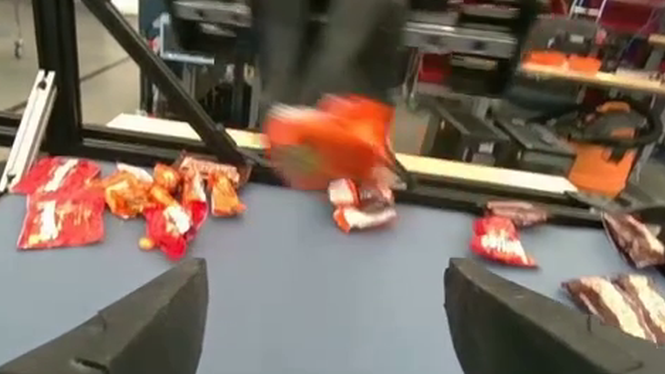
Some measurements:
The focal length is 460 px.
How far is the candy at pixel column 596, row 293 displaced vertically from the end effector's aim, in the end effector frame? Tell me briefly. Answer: Around 17.2 centimetres down, I think.
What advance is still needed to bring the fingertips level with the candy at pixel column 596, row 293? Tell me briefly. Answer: The candy at pixel column 596, row 293: 26.2 centimetres.
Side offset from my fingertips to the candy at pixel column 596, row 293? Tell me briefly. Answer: From here, 27.2 centimetres right.
